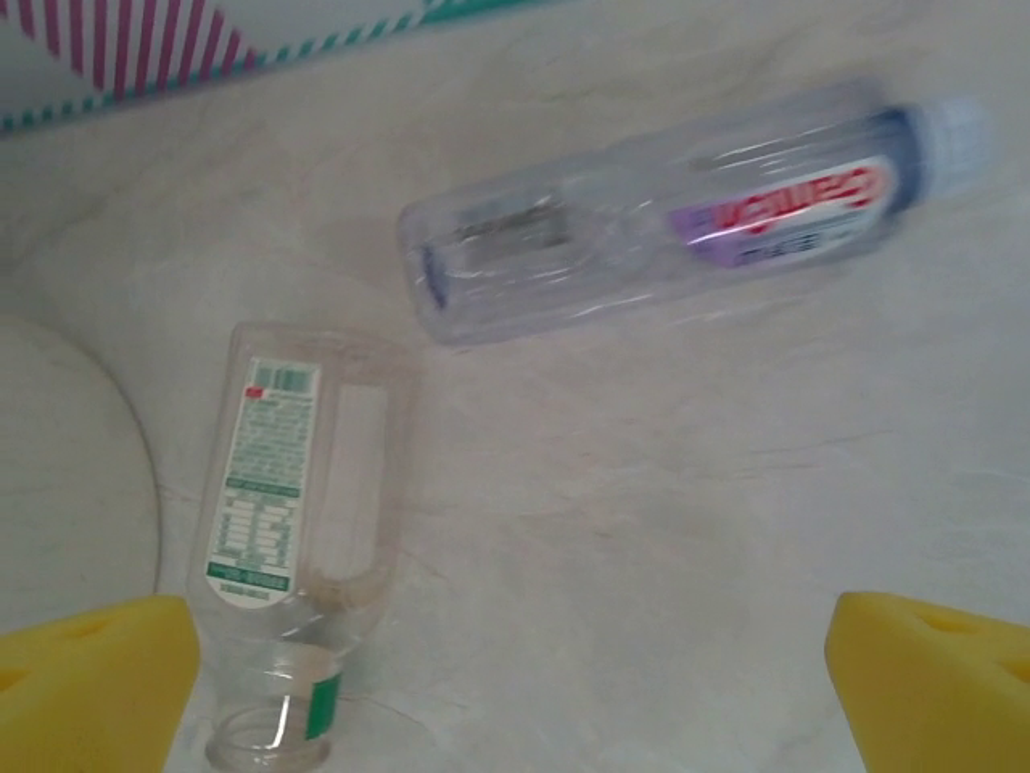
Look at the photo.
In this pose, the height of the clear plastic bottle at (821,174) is 2.1 inches.
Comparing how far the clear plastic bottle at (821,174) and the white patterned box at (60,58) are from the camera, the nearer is the clear plastic bottle.
